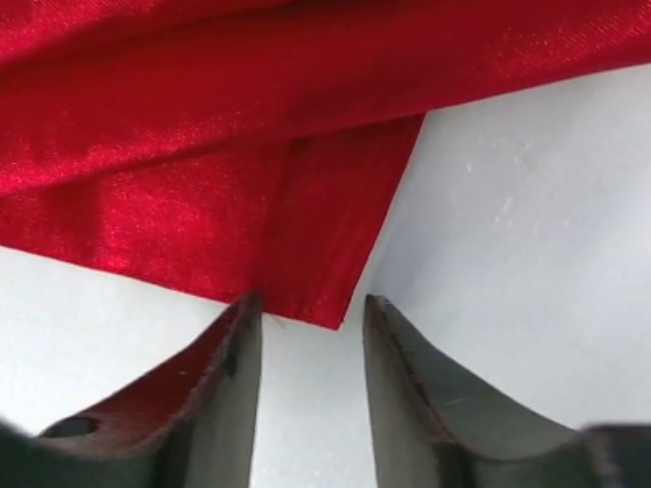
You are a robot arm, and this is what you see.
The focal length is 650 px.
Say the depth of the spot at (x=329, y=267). 148 mm or so.
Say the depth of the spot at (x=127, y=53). 130 mm or so.
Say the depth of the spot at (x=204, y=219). 146 mm or so.
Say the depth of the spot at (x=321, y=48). 124 mm or so.
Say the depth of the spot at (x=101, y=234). 148 mm or so.
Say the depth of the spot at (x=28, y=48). 129 mm or so.
